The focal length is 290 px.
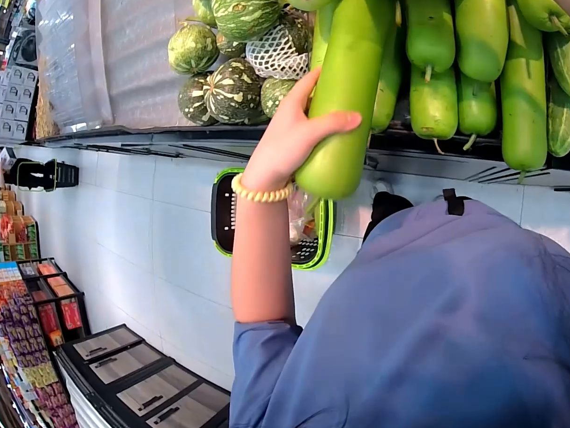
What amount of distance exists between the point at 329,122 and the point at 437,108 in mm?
168

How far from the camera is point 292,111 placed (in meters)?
0.26

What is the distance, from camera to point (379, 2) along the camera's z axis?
256 mm

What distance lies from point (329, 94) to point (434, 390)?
26.7 centimetres

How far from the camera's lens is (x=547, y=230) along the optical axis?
89.8 centimetres

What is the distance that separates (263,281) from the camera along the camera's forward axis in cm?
32.1

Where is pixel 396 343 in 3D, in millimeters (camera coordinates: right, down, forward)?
(78, 98, 188)

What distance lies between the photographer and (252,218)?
0.944 feet

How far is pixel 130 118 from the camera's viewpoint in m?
0.78

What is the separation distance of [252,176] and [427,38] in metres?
0.25

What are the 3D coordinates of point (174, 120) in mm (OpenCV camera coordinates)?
(-293, -227, 679)

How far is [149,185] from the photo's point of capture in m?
2.11

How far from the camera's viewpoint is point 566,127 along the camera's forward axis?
226mm

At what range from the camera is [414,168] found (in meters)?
1.21

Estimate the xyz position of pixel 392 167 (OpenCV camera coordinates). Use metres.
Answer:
(0.493, -0.212, 1.260)

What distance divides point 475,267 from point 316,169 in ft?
0.54

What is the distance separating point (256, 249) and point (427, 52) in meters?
0.29
